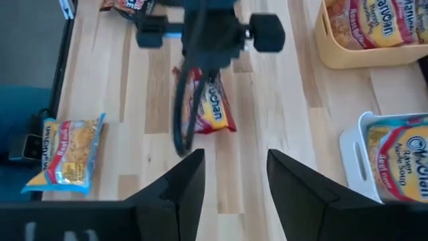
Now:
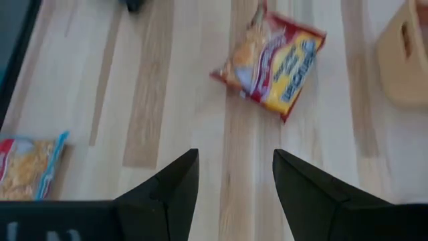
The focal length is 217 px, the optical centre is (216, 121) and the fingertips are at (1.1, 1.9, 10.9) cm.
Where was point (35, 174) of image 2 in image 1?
[88, 140]
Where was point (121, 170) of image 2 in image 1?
[144, 136]
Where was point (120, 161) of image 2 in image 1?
[142, 131]
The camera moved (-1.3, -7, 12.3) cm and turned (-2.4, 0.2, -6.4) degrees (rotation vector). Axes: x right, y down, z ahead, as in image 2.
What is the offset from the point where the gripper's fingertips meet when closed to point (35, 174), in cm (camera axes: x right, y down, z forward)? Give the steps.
Match in image 1: (88, 140)
Lens distortion: small
Corrected for the turn = (88, 140) rotated by (2.4, -0.2, 6.4) degrees = (86, 116)
Parallax in y = 116 - 174 = -58 px
Pixels from centre = 116 - 121 = -5 px
Depth = (focal length * move down - pixels from centre * move ahead) / parallax = (217 * (-7) - (-5) * 12.3) / (-58) = (-1519 - (-61.5)) / (-58) = -1457.5 / (-58) = 25.1 cm
Right of the camera: about -21.3 cm
Down from the camera: about 6.2 cm
Offset = (right, down, depth) - fingertips = (-21.3, 6.2, 25.1) - (1.1, 1.9, 10.9) = (-22.4, 4.3, 14.2) cm
Between the fingers? no
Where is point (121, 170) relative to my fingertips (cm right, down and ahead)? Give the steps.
Match in image 1: (144, 136)
Lens distortion: small
Corrected for the turn = (144, 136) rotated by (2.4, -0.2, 6.4) degrees = (143, 119)
Parallax in y = 119 - 170 = -51 px
Pixels from centre = 119 - 121 = -2 px
Depth = (focal length * move down - pixels from centre * move ahead) / parallax = (217 * (-7) - (-2) * 12.3) / (-51) = (-1519 - (-24.6)) / (-51) = -1494.4 / (-51) = 29.3 cm
Right of the camera = (x - centre x) * depth / focal length = (121 - 216) * 29.3 / 217 = -12.8 cm
Down from the camera = (y - centre y) * depth / focal length = (170 - 121) * 29.3 / 217 = 6.6 cm
Offset = (right, down, depth) - fingertips = (-12.8, 6.6, 29.3) - (1.1, 1.9, 10.9) = (-13.9, 4.7, 18.4) cm
Between the fingers? no
